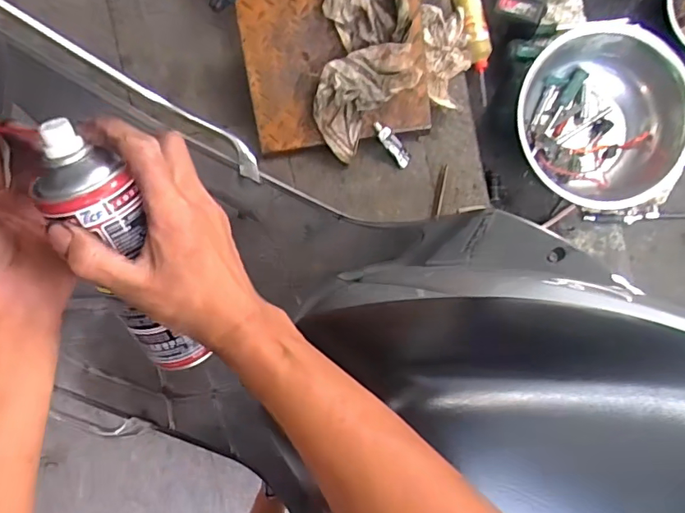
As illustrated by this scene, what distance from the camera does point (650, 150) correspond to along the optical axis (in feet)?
3.540

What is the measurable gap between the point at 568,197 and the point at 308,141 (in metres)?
0.582

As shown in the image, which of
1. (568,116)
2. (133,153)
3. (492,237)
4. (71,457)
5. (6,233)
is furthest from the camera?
(568,116)

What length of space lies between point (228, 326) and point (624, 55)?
3.420 ft

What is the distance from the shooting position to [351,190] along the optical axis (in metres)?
1.066

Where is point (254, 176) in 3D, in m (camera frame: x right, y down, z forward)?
(-0.135, -0.123, 0.783)

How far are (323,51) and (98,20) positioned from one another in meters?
0.448

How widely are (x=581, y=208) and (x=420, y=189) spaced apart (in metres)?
0.367

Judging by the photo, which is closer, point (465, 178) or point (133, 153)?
point (133, 153)

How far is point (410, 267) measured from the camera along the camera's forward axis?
74.8cm

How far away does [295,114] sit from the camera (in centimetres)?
102.3

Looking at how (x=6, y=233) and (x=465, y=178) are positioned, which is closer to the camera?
(x=6, y=233)

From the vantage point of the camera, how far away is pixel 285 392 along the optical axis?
307mm

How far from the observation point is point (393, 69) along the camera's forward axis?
3.181 feet

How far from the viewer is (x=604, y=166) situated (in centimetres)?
113.8

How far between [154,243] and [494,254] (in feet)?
1.864

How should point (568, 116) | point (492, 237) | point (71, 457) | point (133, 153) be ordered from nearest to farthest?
point (133, 153)
point (492, 237)
point (71, 457)
point (568, 116)

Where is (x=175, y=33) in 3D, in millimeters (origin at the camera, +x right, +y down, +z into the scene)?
(-342, -456, 1056)

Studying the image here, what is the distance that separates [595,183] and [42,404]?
1.146 metres

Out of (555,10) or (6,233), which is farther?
(555,10)

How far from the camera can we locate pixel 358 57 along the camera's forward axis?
96.6 centimetres

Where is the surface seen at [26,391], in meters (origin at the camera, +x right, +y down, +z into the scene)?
(-0.186, 0.080, 0.295)

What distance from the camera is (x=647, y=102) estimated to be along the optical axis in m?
1.035
